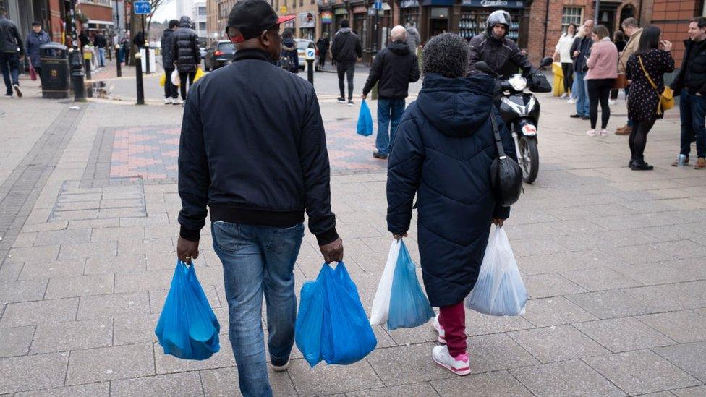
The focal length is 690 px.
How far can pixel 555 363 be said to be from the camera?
3539mm

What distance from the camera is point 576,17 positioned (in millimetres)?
33906

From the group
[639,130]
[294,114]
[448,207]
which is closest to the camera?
[294,114]

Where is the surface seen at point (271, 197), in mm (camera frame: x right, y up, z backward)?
(-317, 6, -2695)

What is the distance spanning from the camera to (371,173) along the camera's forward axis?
824 cm

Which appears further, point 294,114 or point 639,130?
point 639,130

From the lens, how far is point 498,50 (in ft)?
24.3

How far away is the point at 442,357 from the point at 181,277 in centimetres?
139

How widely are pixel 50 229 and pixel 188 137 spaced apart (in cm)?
360

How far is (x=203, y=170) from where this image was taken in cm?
278

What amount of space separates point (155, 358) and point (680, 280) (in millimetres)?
3457

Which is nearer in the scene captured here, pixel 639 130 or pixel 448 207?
pixel 448 207

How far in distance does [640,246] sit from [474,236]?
9.14ft

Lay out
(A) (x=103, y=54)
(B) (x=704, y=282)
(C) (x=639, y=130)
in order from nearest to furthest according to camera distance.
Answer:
(B) (x=704, y=282), (C) (x=639, y=130), (A) (x=103, y=54)

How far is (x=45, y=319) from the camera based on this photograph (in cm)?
396

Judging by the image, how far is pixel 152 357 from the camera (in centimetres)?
355

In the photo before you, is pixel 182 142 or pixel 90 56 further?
pixel 90 56

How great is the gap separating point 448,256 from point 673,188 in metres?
5.19

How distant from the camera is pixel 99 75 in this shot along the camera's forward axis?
26.8 metres

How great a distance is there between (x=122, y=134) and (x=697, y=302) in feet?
29.4

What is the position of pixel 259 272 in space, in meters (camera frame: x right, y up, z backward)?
(-0.39, -0.31, -2.85)

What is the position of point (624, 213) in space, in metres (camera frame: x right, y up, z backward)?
(2.52, -0.14, -6.42)

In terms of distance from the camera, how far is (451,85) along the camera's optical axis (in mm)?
3174
